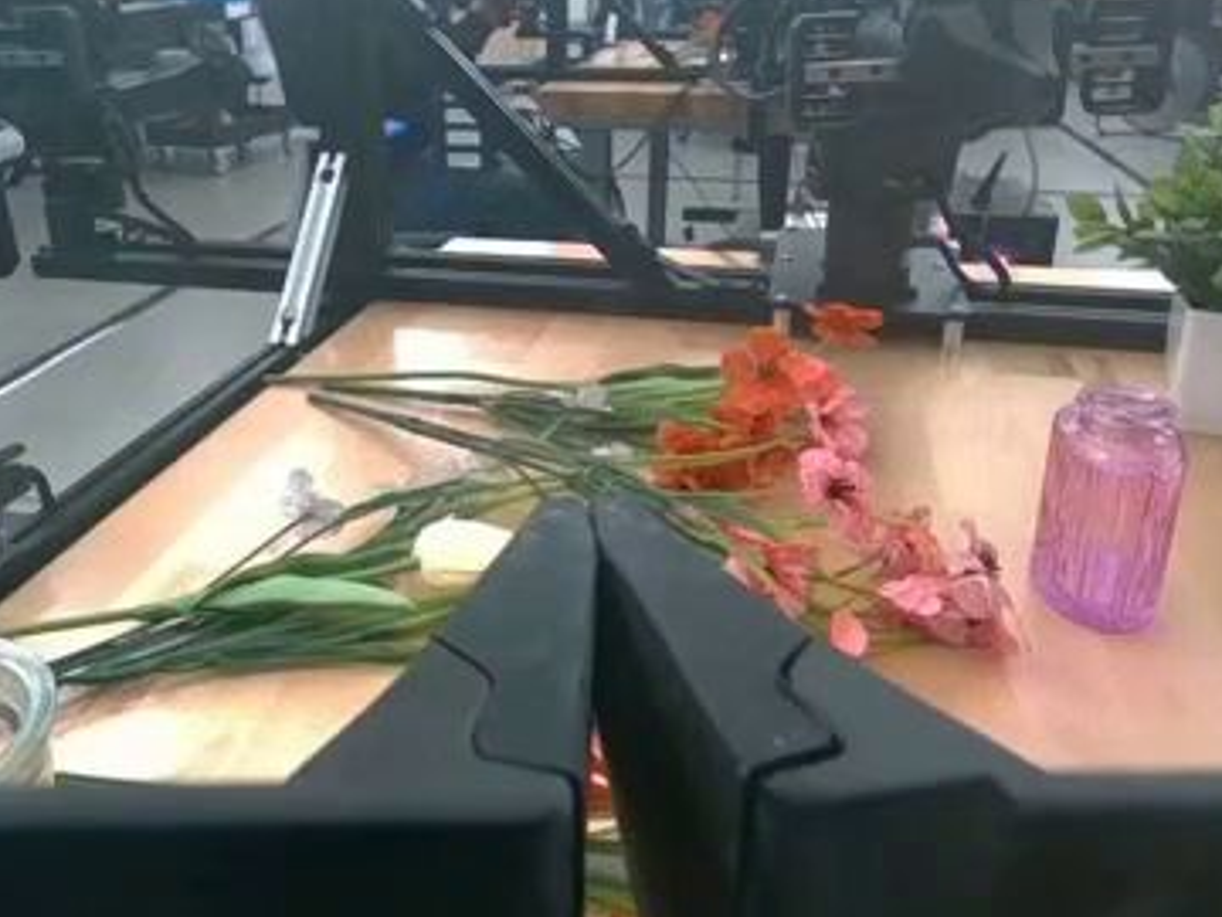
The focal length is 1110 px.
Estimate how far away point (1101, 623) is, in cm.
41.0
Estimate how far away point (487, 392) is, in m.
0.635
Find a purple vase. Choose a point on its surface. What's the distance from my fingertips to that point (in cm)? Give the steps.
Where the fingertips would meet: at (608, 549), depth ~ 10.9 cm
Purple vase: at (1118, 463), depth ~ 39.9 cm
Forward = object depth - fingertip depth = 39.9 - 10.9 = 29.0 cm
Right of the fingertips ~ 21.4 cm
Down from the fingertips ~ 1.9 cm
Total distance = sqrt(forward**2 + right**2 + down**2) = sqrt(29.0**2 + 21.4**2 + 1.9**2) = 36.1 cm
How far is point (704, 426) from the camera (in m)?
0.518
